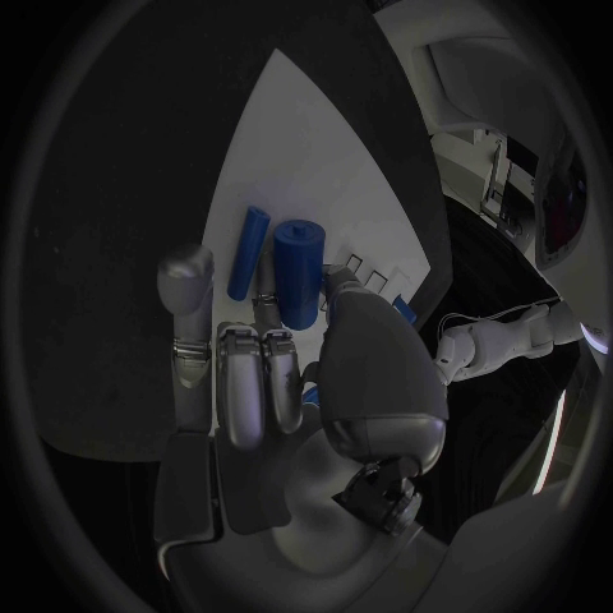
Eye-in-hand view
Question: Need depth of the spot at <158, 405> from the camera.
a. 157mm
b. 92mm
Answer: a.

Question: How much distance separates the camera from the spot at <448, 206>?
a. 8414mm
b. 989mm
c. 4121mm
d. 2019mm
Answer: b.

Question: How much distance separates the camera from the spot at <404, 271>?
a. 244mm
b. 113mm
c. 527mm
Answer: a.

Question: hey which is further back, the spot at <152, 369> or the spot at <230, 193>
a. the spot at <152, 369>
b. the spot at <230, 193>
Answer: a.

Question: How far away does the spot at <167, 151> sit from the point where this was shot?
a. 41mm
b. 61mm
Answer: b.

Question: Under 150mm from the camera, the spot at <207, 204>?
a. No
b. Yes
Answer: b.

